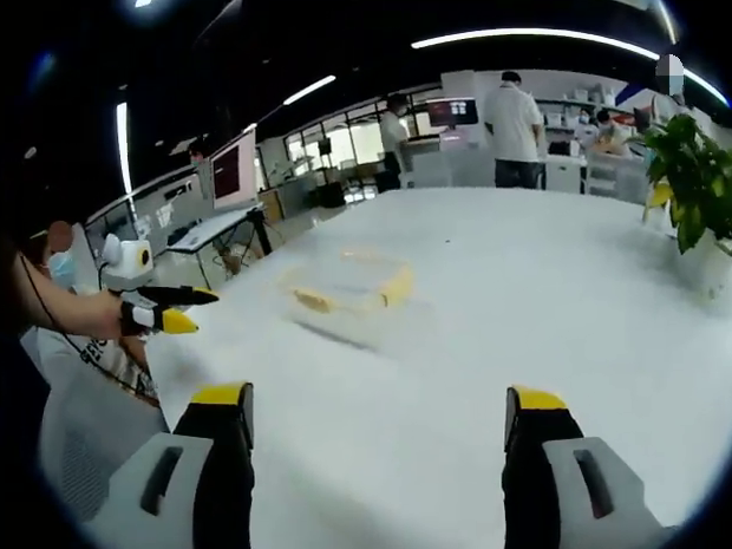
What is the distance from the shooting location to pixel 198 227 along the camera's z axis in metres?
0.733

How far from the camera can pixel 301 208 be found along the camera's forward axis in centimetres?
508.3

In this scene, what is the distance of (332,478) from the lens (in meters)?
0.158

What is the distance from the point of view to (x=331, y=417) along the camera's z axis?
0.714 ft

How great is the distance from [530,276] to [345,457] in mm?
360

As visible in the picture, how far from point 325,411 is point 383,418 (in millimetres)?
61

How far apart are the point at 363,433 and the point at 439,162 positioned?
140.2 centimetres

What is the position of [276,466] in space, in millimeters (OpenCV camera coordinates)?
(-85, 179, 172)

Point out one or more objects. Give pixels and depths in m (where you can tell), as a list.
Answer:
- plant (695, 181)
- container (344, 286): 0.448 m

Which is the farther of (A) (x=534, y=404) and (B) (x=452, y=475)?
(B) (x=452, y=475)

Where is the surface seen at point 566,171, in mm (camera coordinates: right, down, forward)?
(2200, -1158, 1937)

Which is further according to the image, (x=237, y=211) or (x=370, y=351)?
(x=237, y=211)

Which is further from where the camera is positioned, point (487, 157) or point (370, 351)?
point (487, 157)

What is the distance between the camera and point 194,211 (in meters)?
4.326

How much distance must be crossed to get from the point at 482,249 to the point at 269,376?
42.8cm

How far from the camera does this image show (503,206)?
2.222 ft

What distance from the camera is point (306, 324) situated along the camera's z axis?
1.211 feet

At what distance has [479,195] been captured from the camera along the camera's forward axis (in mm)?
835
